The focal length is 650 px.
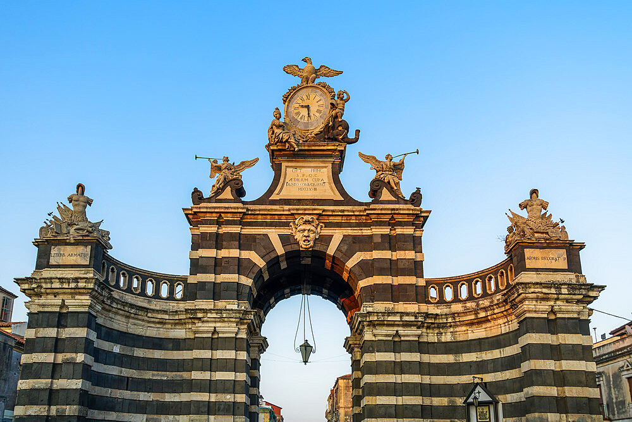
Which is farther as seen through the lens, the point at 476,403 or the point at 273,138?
the point at 273,138

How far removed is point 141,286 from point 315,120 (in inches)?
415

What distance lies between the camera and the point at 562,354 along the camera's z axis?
23.5 meters

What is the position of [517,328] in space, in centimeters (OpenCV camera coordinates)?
(766, 445, 2489)

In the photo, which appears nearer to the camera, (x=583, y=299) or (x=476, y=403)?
(x=476, y=403)

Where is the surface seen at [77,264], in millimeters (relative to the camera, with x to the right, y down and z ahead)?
(-8844, 1968, 24234)

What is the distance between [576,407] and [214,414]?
42.8ft

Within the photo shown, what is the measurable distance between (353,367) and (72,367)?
522 inches

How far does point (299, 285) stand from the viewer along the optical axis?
105 ft

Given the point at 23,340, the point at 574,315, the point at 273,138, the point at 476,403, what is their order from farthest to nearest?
1. the point at 23,340
2. the point at 273,138
3. the point at 574,315
4. the point at 476,403

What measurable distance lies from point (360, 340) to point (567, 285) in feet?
32.5

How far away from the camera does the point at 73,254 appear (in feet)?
80.0

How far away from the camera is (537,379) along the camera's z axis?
76.0 feet

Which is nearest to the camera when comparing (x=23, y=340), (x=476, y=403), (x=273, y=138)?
(x=476, y=403)

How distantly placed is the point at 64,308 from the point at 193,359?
516 centimetres

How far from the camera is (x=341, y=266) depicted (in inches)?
1083

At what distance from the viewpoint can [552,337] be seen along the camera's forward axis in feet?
78.1

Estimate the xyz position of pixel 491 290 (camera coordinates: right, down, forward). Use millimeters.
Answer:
(7134, 3239, 26594)

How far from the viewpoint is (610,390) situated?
39625mm

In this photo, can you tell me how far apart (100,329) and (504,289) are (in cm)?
1571

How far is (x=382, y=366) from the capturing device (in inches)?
996

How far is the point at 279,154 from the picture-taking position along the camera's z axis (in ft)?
94.8
